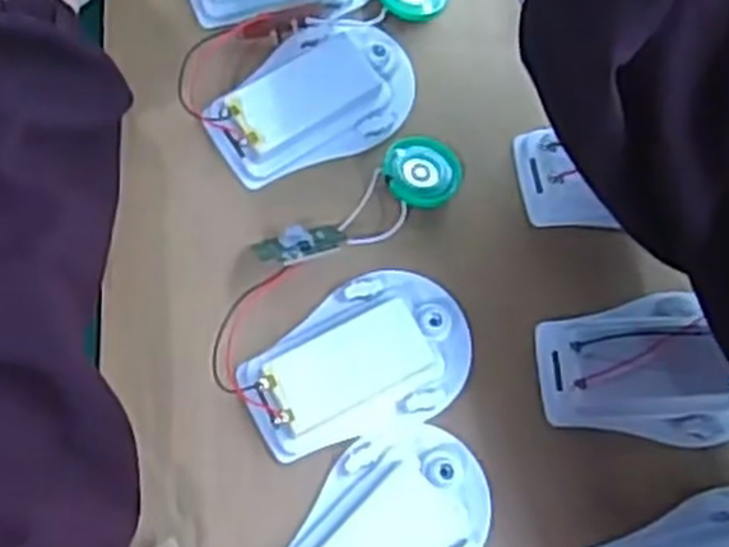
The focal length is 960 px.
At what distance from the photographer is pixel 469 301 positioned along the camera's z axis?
355 mm

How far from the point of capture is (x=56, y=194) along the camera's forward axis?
284 mm

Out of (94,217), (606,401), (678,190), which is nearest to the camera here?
(678,190)

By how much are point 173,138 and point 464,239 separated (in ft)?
0.38

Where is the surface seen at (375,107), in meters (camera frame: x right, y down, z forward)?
(0.004, -0.062, 0.358)

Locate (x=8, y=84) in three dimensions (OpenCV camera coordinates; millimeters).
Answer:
(-107, -56, 277)

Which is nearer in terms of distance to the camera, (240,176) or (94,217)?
(94,217)

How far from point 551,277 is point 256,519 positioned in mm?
138

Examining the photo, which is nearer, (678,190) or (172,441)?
(678,190)

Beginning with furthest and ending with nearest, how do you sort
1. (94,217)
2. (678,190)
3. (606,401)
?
(606,401) → (94,217) → (678,190)

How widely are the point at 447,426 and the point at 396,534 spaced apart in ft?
0.14

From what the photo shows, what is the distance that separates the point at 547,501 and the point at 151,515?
135mm

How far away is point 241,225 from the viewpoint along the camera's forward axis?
1.139 ft

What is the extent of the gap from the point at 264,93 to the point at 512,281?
0.12m

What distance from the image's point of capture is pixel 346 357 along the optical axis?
323 mm

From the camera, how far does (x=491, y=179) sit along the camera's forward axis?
14.47 inches

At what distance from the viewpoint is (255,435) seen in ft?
1.08

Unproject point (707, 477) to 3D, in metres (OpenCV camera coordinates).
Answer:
(0.119, 0.070, 0.347)

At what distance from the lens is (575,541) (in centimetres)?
33.7

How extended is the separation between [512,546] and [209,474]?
105mm

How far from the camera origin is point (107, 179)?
0.32 metres

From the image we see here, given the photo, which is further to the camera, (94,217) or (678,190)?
(94,217)

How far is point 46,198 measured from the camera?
0.28m
